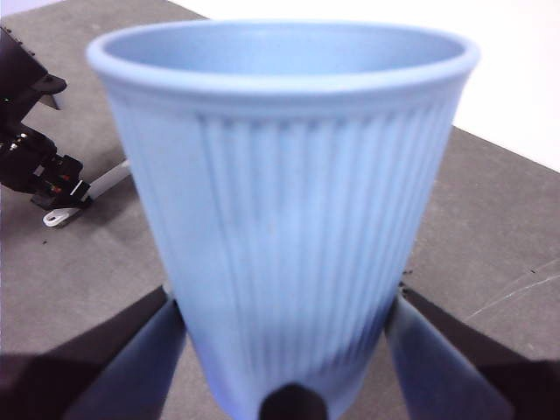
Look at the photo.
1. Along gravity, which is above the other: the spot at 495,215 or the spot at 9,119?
The spot at 9,119
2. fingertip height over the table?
Approximately 29.2 cm
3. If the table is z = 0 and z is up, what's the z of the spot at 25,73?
Approximately 19.6 cm
